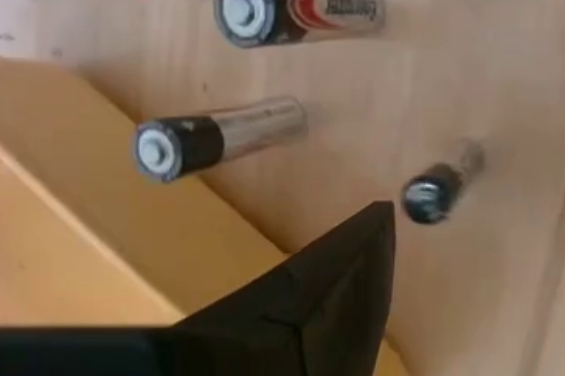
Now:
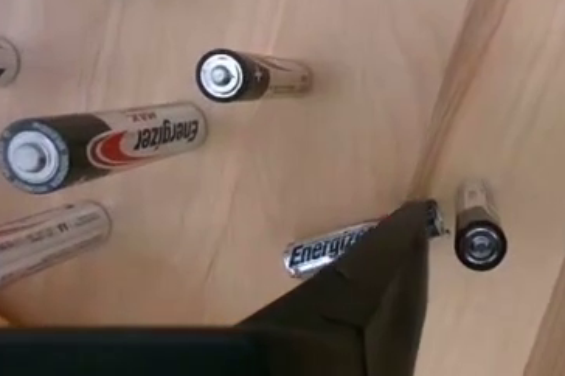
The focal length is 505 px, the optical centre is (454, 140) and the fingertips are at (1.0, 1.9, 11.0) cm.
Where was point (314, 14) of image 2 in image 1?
out of view
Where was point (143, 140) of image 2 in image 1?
[332, 6]
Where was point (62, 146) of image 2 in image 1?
out of view
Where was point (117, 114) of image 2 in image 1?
out of view
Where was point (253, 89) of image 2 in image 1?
out of view
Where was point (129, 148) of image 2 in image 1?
[321, 10]
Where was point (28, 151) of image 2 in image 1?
[240, 3]
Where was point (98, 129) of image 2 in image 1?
out of view
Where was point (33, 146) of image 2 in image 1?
out of view
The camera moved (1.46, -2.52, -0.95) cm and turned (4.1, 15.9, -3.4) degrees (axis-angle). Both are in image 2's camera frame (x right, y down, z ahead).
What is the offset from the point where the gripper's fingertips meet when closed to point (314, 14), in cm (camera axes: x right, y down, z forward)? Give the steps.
Same point in image 1: out of view, so can't triangulate
Depth by eye ≈ 14.1 cm
Right of the camera = (x − centre x) × depth / focal length = (314 − 454) × 14.1 / 505 = -3.9 cm
Down from the camera = (y − centre y) × depth / focal length = (14 − 140) × 14.1 / 505 = -3.5 cm
Offset = (right, down, depth) − fingertips = (-3.9, -3.5, 14.1) − (1.0, 1.9, 11.0) = (-4.9, -5.4, 3.1) cm
Is that point where the fingertips would close? no
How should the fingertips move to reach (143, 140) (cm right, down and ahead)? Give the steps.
Same point in image 1: (332, 6)
Lens distortion: small
With the camera's turn undone = (332, 6) rotated by (-4.1, -15.9, 3.4) degrees = (181, 19)
Disparity in y = 19 − 140 = -121 px
Pixels from centre = 19 − 140 = -121 px
Depth = (focal length × move down − pixels from centre × move ahead) / disparity = (505 × (-2.52) − (-121) × (-0.95)) / (-121) = (-1272.6 − 114.95) / (-121) = -1387.55 / (-121) = 11.5 cm
Right of the camera = (x − centre x) × depth / focal length = (143 − 454) × 11.5 / 505 = -7.1 cm
Down from the camera = (y − centre y) × depth / focal length = (140 − 140) × 11.5 / 505 = 0.0 cm
Offset = (right, down, depth) − fingertips = (-7.1, 0.0, 11.5) − (1.0, 1.9, 11.0) = (-8.1, -1.9, 0.5) cm
Is that point where the fingertips would close? no
